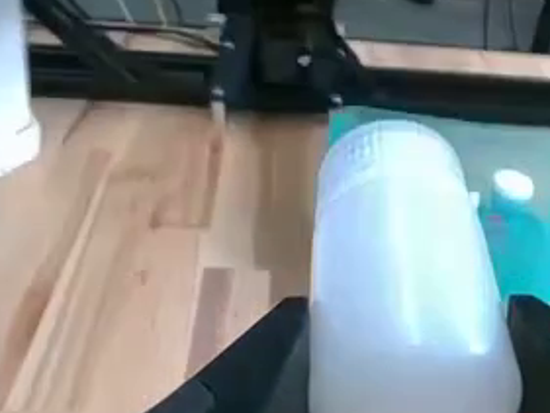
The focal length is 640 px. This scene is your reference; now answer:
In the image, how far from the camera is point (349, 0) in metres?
3.18

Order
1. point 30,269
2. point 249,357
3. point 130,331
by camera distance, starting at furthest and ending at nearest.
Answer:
point 30,269 > point 130,331 > point 249,357

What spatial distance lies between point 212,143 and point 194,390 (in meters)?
0.47

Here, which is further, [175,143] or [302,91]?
[302,91]

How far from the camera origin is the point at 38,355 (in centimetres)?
35.6

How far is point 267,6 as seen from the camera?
560mm

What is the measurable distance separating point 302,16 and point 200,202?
202 mm

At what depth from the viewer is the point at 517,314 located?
0.306 ft

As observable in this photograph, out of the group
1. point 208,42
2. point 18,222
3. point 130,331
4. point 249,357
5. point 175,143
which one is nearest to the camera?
point 249,357

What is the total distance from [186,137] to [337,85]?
149mm

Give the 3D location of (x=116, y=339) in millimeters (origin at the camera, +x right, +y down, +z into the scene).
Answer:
(-87, 75, 366)

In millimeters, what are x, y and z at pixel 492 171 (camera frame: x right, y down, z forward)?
(157, -26, 442)

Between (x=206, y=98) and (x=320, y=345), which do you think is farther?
(x=206, y=98)

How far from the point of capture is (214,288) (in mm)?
401

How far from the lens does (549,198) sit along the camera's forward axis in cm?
41.9

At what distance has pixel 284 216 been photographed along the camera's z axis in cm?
46.2

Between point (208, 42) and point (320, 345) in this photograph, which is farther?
point (208, 42)

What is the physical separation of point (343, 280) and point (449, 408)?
0.03m

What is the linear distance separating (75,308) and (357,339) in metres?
0.32

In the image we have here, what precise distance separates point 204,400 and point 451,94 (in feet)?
1.94

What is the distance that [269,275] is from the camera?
16.22 inches

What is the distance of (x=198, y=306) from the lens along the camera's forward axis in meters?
0.39

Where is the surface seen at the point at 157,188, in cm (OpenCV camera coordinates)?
(-8.5, -1.3, 48.2)
